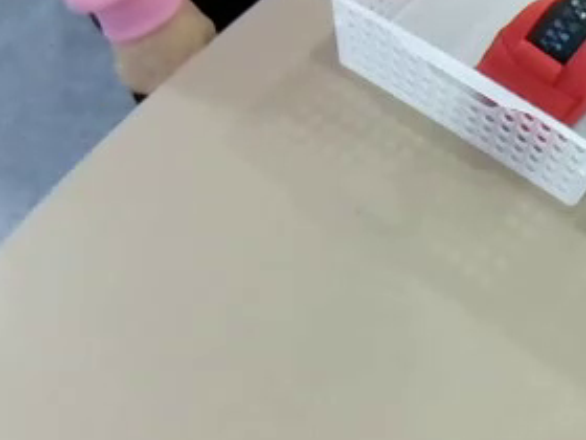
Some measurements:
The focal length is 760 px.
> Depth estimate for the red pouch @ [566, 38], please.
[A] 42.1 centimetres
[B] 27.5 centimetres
A
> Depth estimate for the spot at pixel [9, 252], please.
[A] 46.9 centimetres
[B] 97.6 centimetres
A
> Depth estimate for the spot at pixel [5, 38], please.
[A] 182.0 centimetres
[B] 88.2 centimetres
A
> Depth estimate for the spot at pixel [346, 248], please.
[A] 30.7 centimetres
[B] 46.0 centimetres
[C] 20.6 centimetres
B
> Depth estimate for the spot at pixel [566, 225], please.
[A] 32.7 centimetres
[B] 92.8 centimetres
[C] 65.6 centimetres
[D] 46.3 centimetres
D
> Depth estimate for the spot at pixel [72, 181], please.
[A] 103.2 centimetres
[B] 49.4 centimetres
B
